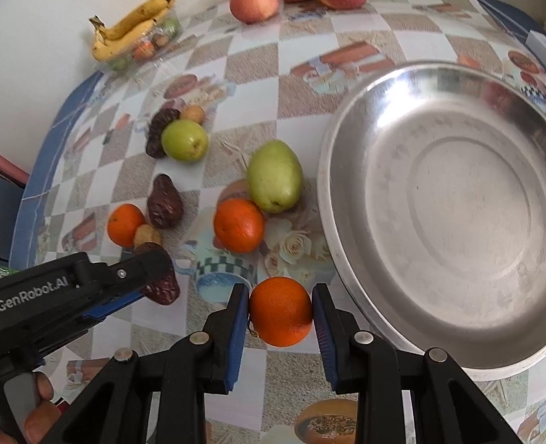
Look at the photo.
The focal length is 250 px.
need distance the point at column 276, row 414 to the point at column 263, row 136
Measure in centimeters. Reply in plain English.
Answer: Going straight from the point at column 276, row 414 to the point at column 263, row 136 covers 21.7 cm.
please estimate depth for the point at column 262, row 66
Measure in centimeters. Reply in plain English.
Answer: The point at column 262, row 66 sits 23.9 cm from the camera.
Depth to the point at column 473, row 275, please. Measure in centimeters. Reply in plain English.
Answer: The range from the camera to the point at column 473, row 275 is 12.7 cm.
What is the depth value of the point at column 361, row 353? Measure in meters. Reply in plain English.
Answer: Relative to the camera, the point at column 361, row 353 sits at a depth of 0.071 m.
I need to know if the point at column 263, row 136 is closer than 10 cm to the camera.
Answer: no
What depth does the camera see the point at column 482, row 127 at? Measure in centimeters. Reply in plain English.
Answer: The camera sees the point at column 482, row 127 at a depth of 14.9 cm.
